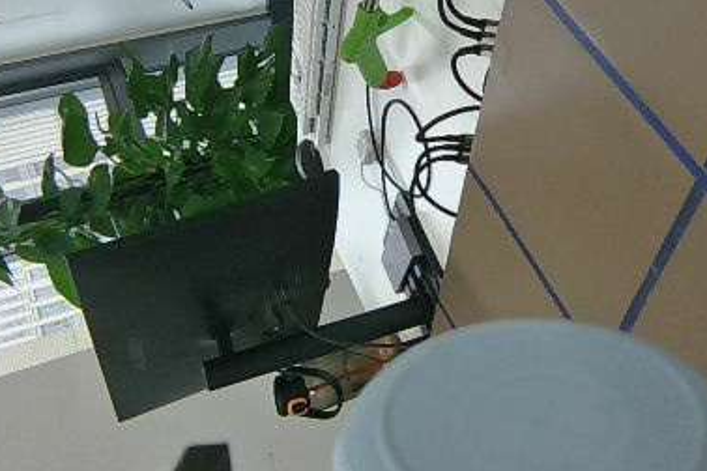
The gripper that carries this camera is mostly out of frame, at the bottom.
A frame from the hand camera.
The z-distance from the camera to the pale white IKEA cup at 519,455 is 11.9 cm.
The in-plane displacement between the gripper axis and the pale white IKEA cup at 519,455 amounts to 0.1 cm right and 2.0 cm up.
